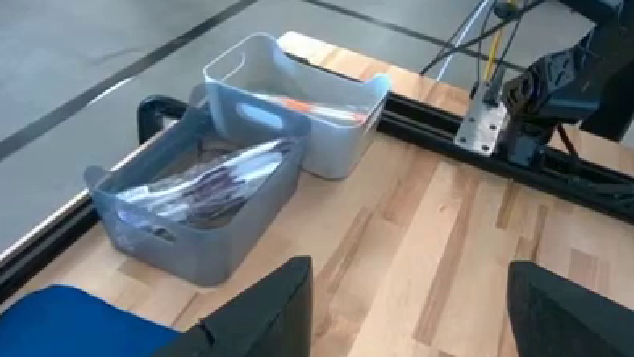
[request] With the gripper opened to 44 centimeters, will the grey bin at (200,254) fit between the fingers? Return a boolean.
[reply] true
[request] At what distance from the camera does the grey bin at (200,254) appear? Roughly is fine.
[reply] Approximately 44 centimeters.
